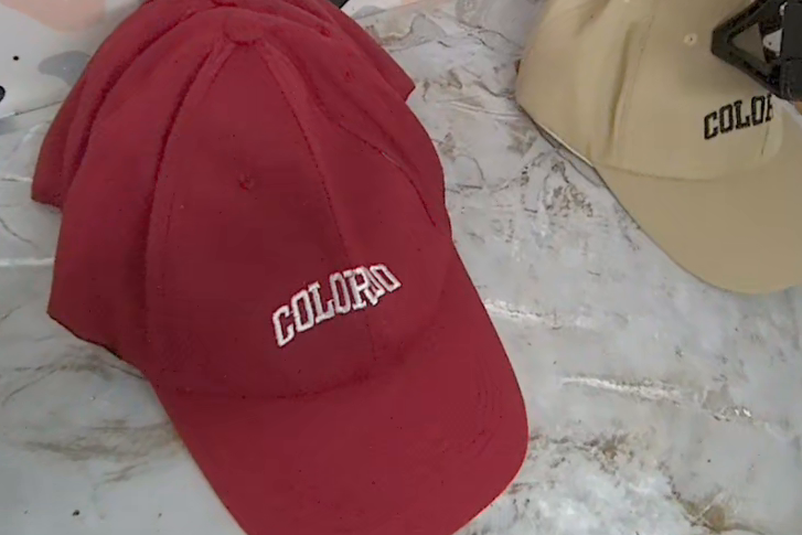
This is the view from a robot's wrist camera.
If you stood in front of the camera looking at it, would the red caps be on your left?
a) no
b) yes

a

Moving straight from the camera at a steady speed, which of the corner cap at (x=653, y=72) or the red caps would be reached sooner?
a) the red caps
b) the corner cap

a

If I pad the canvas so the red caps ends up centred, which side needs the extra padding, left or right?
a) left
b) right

a

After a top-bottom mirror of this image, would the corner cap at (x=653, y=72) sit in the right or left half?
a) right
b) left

a

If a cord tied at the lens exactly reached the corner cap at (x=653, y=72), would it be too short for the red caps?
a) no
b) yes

a

